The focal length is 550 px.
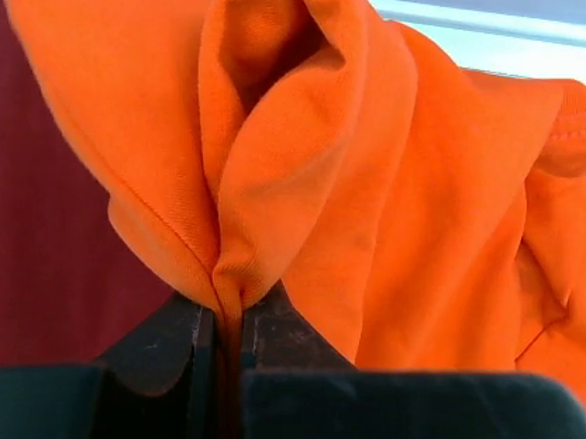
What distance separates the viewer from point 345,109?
0.336 ft

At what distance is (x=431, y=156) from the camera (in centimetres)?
18.6

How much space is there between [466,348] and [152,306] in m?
0.119

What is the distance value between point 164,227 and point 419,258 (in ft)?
0.345

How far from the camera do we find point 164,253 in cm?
10.3

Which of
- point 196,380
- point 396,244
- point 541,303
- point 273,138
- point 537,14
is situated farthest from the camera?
point 537,14

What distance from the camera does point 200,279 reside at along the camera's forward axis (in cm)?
10.2

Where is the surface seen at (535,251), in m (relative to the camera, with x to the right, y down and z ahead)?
(0.091, 0.012, 0.211)

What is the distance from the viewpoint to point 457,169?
0.185 m

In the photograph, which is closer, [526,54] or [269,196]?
[269,196]

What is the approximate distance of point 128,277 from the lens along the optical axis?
21.7cm

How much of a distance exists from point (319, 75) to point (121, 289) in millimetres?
147

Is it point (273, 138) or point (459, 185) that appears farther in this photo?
point (459, 185)

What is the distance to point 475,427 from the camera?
33 mm

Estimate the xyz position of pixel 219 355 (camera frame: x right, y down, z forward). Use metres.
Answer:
(-0.013, 0.024, 0.098)

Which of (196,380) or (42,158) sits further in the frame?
(42,158)

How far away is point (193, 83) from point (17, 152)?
5.57 inches

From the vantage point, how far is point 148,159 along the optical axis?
10.5 cm

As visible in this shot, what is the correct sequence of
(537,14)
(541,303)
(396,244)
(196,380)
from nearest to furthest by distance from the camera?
(196,380) < (396,244) < (541,303) < (537,14)

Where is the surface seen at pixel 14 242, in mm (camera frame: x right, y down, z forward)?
(-115, 10, 222)

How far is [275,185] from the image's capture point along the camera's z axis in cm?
10.0

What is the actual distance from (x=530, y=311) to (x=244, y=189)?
0.512 feet

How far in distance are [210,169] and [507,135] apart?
12.6 cm
